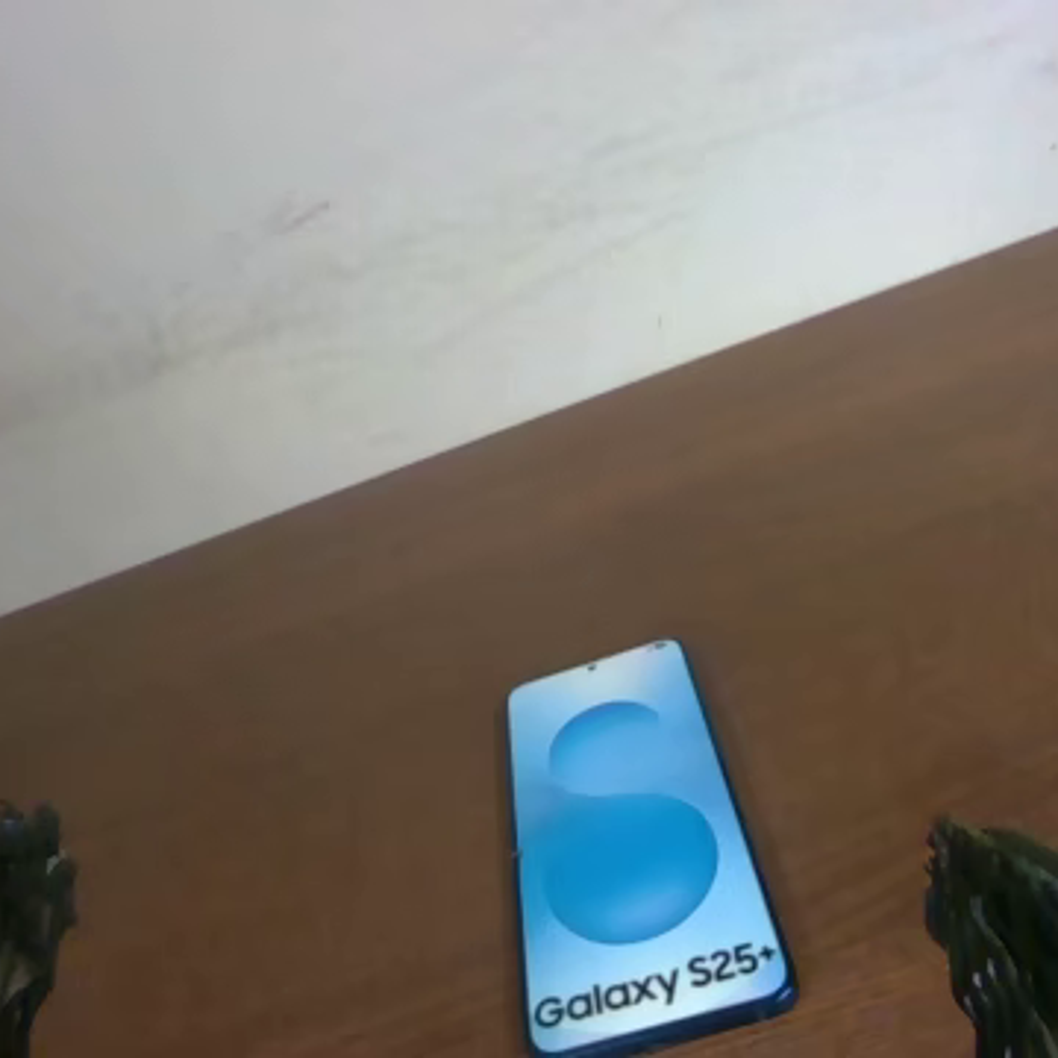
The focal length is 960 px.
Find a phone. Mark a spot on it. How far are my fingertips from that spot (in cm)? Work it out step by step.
Where the fingertips would meet: pixel (510, 868), depth ≈ 9.5 cm
Phone: pixel (656, 959), depth ≈ 26.7 cm
Forward = object depth - fingertip depth = 26.7 - 9.5 = 17.2 cm
Right of the fingertips ≈ 3.9 cm
Down from the fingertips ≈ 8.6 cm
Total distance = sqrt(forward^2 + right^2 + down^2) = sqrt(17.2^2 + 3.9^2 + 8.6^2) = 19.6 cm
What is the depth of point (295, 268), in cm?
57.4
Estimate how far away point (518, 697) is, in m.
0.38
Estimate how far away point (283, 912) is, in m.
0.34
